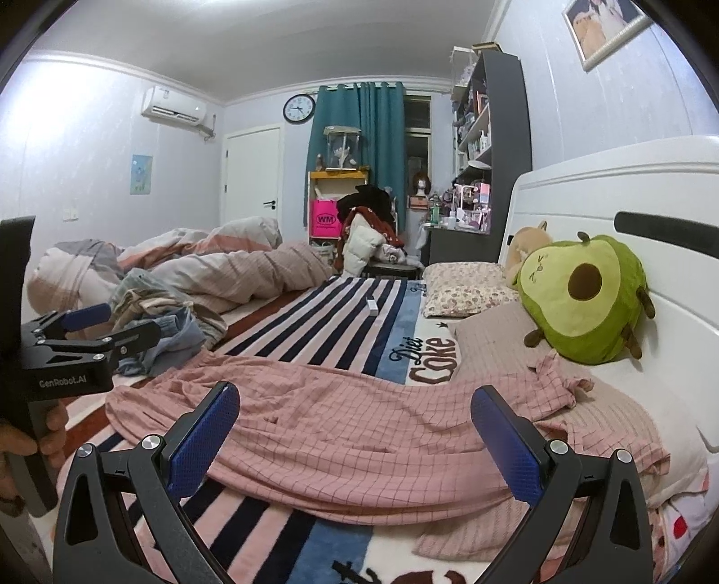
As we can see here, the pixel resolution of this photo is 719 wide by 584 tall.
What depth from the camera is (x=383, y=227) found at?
2.12 meters

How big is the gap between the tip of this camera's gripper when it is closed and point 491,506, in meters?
0.23

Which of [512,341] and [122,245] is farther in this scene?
[122,245]

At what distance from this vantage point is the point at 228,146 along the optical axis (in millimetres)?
3035

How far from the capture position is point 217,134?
287.8 centimetres

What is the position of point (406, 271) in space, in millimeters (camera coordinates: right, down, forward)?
(400, -253, 2020)

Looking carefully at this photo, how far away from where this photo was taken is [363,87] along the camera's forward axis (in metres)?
2.44

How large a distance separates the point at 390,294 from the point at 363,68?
9.189 feet

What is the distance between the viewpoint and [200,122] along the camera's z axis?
7.924 feet

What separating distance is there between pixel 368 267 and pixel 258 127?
2.54 m

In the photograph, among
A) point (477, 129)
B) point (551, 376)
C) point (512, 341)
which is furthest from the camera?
point (477, 129)

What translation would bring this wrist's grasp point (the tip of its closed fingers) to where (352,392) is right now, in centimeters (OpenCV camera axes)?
(-0.2, 13.4, 39.1)

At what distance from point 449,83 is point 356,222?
2183mm

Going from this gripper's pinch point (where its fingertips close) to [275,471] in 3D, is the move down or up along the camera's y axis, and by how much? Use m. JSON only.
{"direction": "down", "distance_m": 0.168}

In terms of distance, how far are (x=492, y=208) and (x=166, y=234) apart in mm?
1568

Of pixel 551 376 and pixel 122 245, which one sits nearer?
pixel 551 376

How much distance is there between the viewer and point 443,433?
36.3cm

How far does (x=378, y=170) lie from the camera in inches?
107.67

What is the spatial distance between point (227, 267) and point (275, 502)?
2.572 feet

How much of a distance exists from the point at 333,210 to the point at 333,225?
0.16 metres

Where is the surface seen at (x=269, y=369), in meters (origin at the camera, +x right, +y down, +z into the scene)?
(-0.177, 0.136, 0.558)

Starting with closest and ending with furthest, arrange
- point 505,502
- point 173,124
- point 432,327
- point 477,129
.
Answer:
point 505,502
point 432,327
point 477,129
point 173,124

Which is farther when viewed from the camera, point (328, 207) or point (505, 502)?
point (328, 207)

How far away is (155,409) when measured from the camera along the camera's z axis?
0.37m

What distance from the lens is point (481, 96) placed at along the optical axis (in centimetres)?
137.7

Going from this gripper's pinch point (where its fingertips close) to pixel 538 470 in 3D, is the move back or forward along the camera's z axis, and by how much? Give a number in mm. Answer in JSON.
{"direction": "back", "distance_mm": 70}

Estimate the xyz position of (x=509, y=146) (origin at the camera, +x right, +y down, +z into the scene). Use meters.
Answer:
(0.876, -0.888, 1.174)
